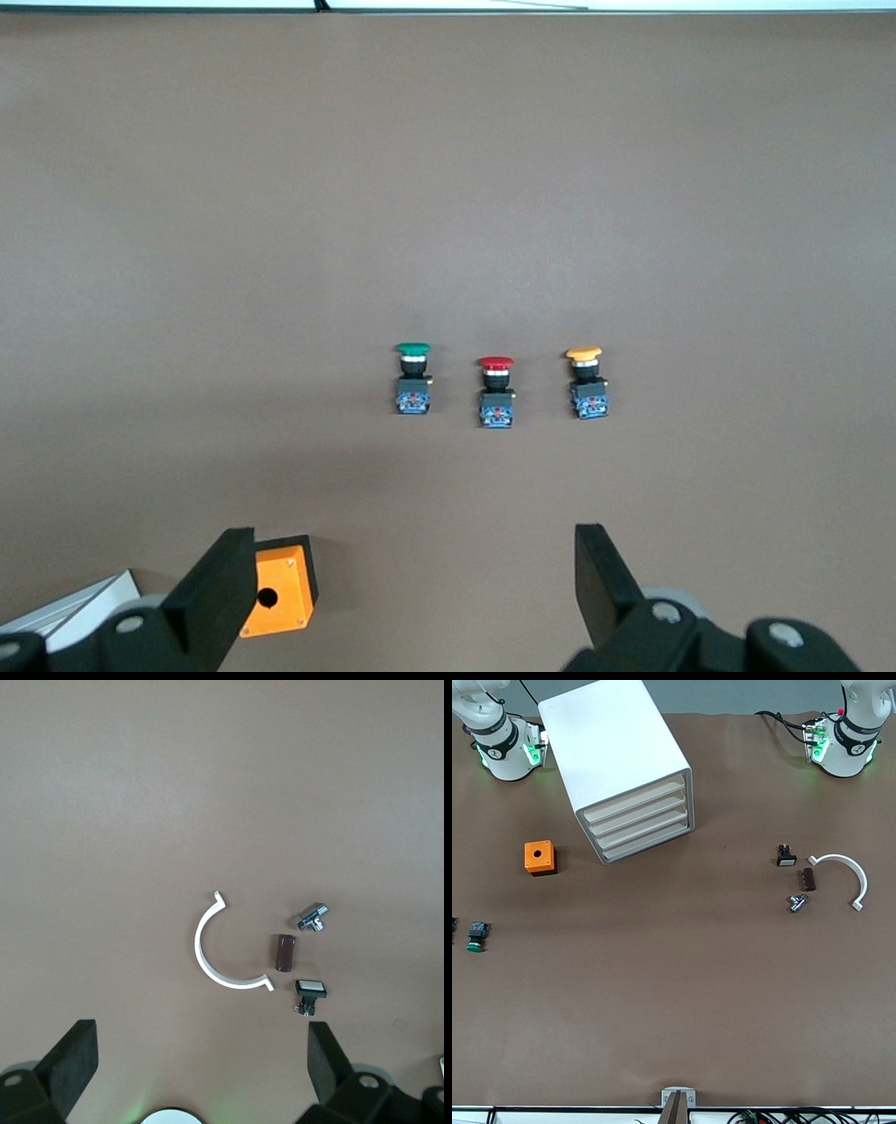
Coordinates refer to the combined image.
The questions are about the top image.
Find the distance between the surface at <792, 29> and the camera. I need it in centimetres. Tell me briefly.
Somewhere near 61.9 centimeters.
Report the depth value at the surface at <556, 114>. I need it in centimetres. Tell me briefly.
Close to 61.8 centimeters.
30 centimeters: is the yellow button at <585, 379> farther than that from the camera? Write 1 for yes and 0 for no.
1
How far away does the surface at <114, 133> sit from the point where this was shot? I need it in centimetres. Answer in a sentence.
The camera is 60.7 centimeters from the surface at <114, 133>.
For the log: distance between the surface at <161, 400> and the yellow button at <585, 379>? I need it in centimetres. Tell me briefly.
48.8 centimeters
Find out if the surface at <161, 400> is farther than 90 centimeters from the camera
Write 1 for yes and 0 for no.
0
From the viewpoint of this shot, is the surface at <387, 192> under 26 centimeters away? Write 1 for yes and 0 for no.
0
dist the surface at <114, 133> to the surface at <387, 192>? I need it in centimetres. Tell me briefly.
Looks like 31.6 centimeters.
